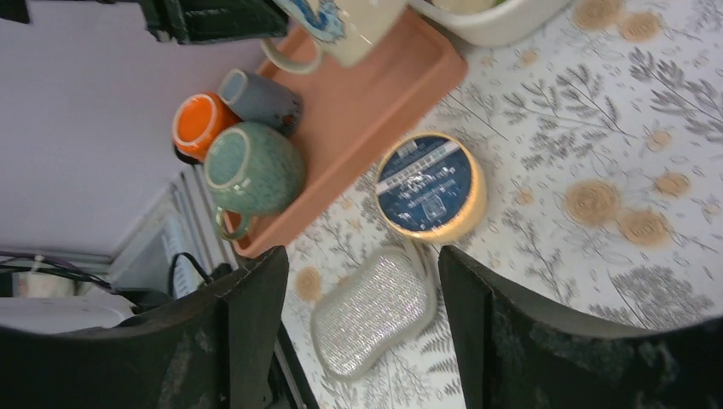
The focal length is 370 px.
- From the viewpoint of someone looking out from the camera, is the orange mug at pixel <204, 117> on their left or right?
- left
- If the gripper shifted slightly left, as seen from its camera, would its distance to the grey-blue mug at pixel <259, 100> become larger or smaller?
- smaller
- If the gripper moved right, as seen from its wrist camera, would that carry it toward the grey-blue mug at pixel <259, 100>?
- no
